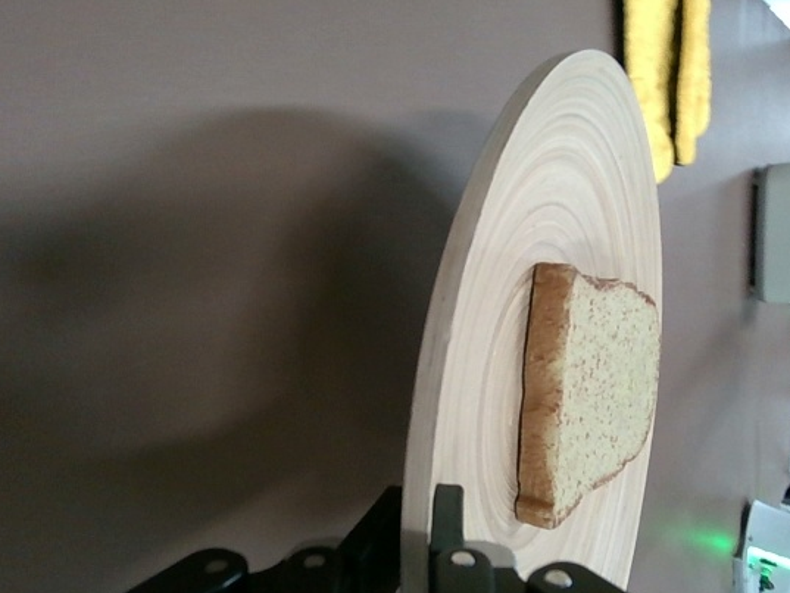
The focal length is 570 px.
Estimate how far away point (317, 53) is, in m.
0.245
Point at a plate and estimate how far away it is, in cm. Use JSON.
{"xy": [565, 186], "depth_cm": 23.2}
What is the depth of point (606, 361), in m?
0.253
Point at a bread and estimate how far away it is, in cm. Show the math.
Position in the image: (587, 392)
Endpoints: (581, 500), (597, 279)
Apparent size = √((597 - 581)² + (500 - 279)²) = 222 px
True size ≈ 9.5 cm
Distance from the camera = focal length · true size / apparent size = 570 · 9.5 / 222 = 24.4 cm
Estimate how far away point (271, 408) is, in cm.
23.5
